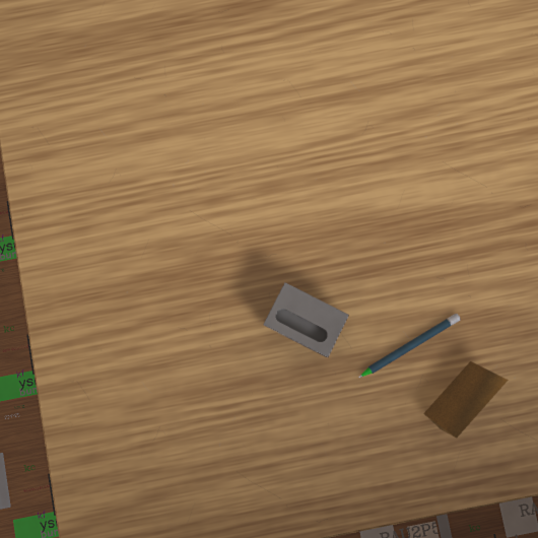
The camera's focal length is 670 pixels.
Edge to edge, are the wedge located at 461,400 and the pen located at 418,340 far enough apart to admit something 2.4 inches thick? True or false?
false
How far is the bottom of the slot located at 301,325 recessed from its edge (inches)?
roughly 0.6 inches
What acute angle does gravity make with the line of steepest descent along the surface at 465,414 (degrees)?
roughly 20°
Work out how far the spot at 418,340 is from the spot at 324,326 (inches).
roughly 4.1 inches
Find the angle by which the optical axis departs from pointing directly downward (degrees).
roughly 7°
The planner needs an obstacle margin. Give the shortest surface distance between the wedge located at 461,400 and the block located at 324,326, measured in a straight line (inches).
roughly 4.2 inches
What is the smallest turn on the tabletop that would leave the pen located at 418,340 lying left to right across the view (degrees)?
roughly 31°
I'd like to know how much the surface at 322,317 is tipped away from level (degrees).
roughly 0°
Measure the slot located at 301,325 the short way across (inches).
roughly 0.5 inches
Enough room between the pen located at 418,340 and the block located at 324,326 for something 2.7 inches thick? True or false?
false
